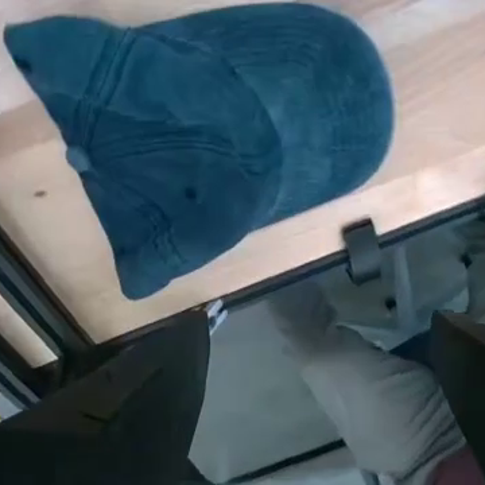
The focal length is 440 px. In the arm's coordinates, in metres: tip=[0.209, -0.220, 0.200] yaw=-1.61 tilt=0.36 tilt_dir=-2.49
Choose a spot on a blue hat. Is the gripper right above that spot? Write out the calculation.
Blue hat: pixel (221, 107)
Where the gripper would land: (226, 119)
Offset right in the picture ≈ -0.001 m
Offset up in the picture ≈ 0.006 m
Picture right, in the arm's axes = (cos(yaw), sin(yaw)) = (cos(-1.61), sin(-1.61)) = (-0.039, -0.999)
Picture up, in the arm's axes = (-sin(yaw), cos(yaw)) = (0.999, -0.039)
Move = offset right · picture right + offset up · picture up = -0.001 · (-0.039, -0.999) + 0.006 · (0.999, -0.039) = (0.006, 0.001) m
New position = tip + move = (0.209, -0.220) + (0.006, 0.001) = (0.215, -0.219) m
Length of the move = √(0.006² + 0.001²) = 0.006 m
Lined up (within 0.02 m)? 0.006 < 0.02, so yes
